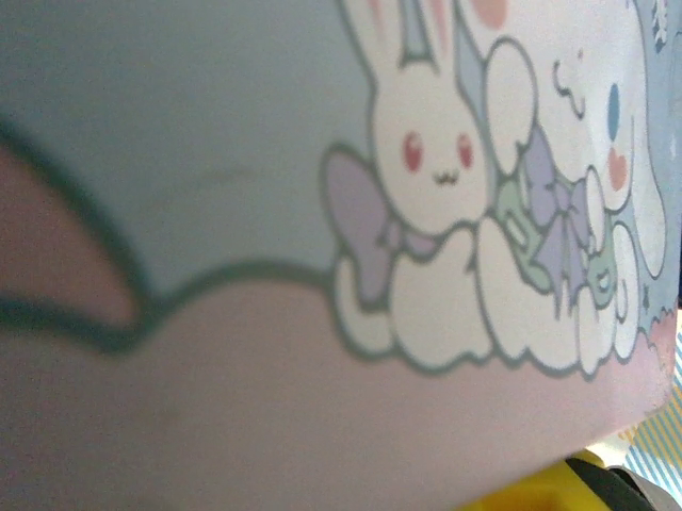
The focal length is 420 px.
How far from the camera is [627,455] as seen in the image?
1.693ft
